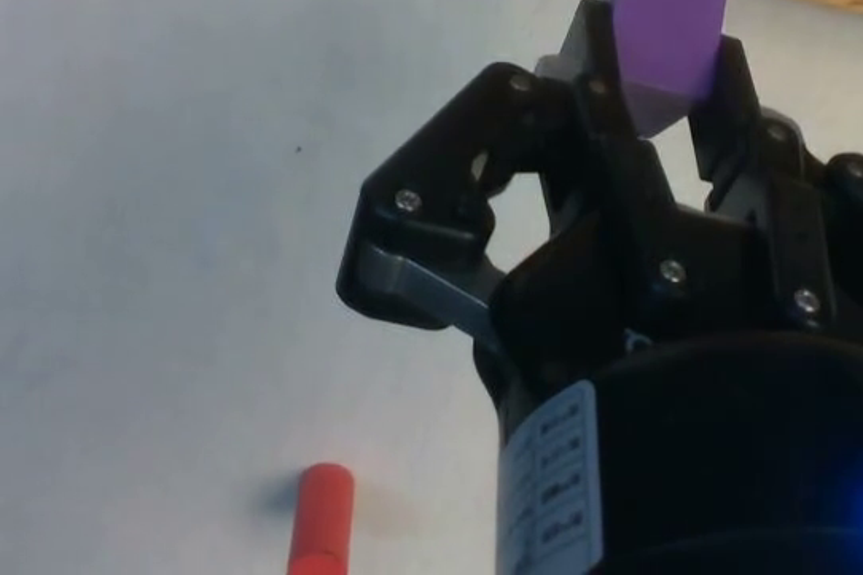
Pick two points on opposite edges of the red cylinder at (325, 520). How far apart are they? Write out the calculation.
True size ≈ 2.8 cm
Endpoints: (295, 518), (351, 522)
Size in the image = √((351 - 295)² + (522 - 518)²) = 56 px
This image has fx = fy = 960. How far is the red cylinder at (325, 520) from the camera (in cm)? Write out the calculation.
Distance = focal length × true size / size in the image = 960 × 2.8 / 56 = 48.0 cm
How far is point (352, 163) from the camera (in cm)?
42.9
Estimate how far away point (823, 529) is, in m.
0.099
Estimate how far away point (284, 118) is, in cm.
41.6
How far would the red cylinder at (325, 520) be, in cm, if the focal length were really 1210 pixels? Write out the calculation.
Distance = focal length × true size / size in the image = 1210 × 2.8 / 56 = 60.5 cm
